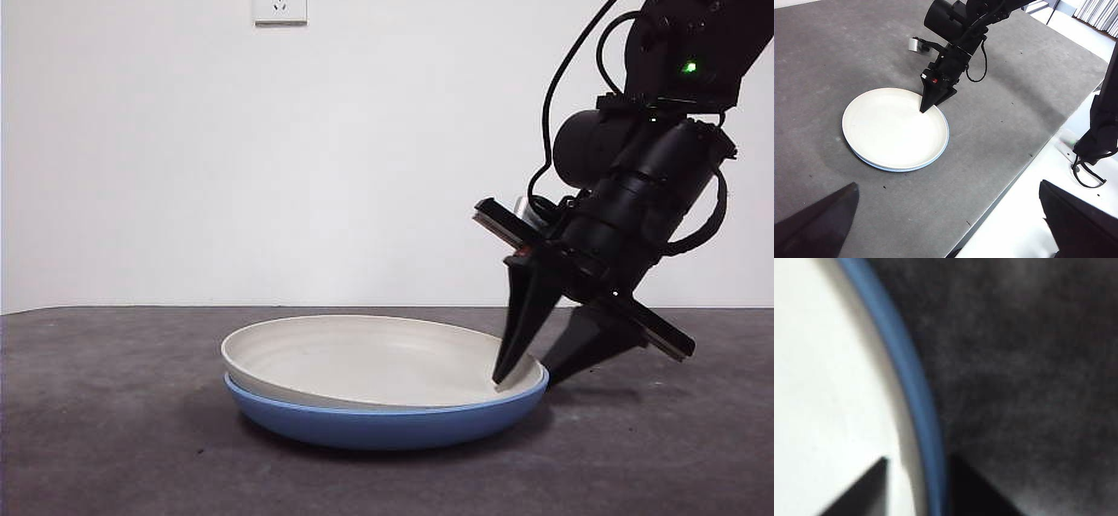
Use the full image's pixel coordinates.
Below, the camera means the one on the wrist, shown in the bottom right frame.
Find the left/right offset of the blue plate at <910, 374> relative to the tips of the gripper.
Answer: Best guess: 0.003 m to the left.
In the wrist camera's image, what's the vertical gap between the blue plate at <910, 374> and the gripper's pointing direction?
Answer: A correction of 0.028 m up.
